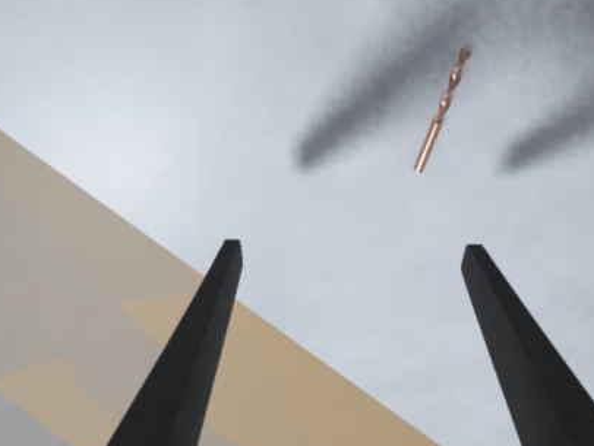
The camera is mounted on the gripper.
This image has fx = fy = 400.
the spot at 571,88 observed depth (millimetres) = 144
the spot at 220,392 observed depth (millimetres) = 280
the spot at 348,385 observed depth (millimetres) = 270
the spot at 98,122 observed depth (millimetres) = 167
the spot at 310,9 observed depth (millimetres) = 134
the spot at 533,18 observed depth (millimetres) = 130
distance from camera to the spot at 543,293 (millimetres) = 212
